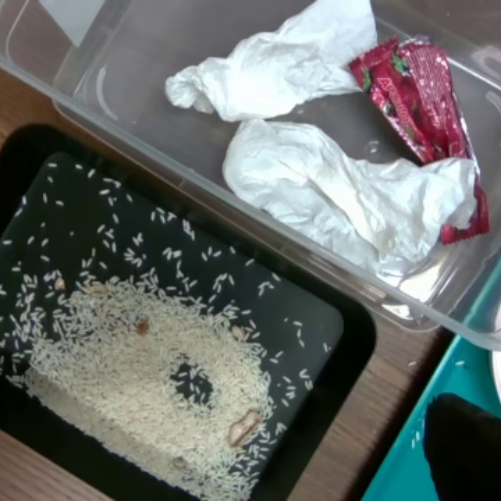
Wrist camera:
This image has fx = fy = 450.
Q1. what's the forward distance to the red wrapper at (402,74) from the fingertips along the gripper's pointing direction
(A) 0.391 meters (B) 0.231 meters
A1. (B) 0.231 meters

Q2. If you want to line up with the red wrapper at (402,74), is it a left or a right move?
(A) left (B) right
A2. (B) right

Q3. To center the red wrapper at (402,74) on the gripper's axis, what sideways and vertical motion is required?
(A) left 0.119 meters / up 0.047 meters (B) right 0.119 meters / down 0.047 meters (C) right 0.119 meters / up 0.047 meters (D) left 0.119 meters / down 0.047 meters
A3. (C) right 0.119 meters / up 0.047 meters

